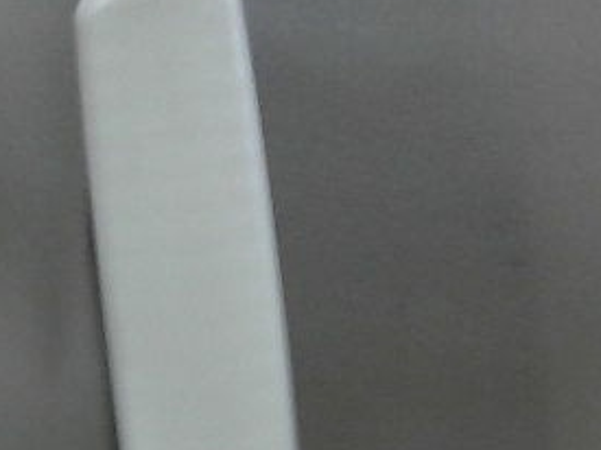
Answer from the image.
Estimate the distance between the camera and point [575, 282]. Roughly is fine.
=> 29 cm
Say how far point [575, 282] is from point [527, 420]. Roughly is fine.
=> 4 cm
Determine the distance from point [492, 79] to point [392, 217]. Roughly is fine.
=> 5 cm
How far is point [492, 79] from me, looking through this camera? Roughly is fine.
=> 29 cm
Estimate how far from the lens point [315, 315] is. Roughly is fine.
=> 28 cm
Compute the depth of point [527, 420] in camera coordinates. Roughly is fine.
=> 29 cm
